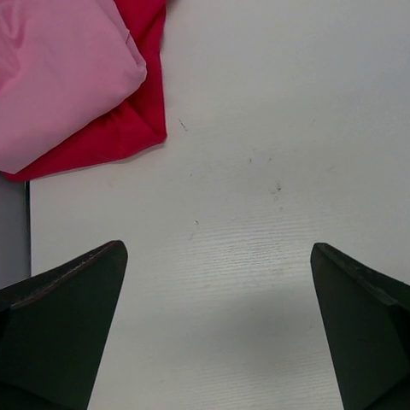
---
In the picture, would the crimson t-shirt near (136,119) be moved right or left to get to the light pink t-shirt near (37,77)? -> left
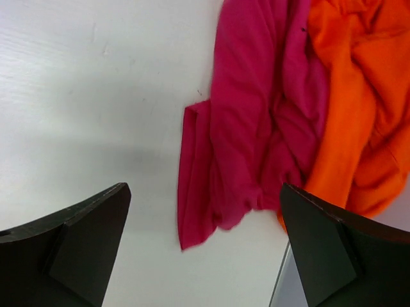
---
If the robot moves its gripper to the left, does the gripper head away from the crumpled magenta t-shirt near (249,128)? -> Yes
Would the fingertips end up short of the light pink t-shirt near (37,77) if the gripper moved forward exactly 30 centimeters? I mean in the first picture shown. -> No
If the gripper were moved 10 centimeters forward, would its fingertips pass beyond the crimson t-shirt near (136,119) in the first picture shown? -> No
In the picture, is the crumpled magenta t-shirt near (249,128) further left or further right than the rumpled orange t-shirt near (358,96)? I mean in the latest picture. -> left
